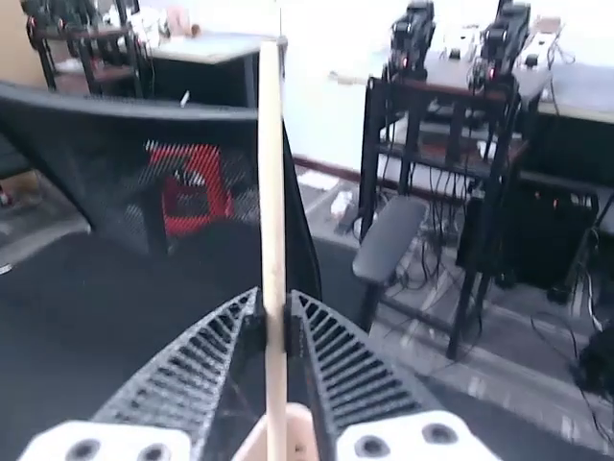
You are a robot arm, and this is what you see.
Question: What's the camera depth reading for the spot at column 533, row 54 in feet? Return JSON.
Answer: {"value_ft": 4}

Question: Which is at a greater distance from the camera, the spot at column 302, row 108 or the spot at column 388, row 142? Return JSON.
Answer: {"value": "spot at column 302, row 108"}

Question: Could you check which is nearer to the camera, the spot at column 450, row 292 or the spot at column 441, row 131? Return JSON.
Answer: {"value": "spot at column 441, row 131"}

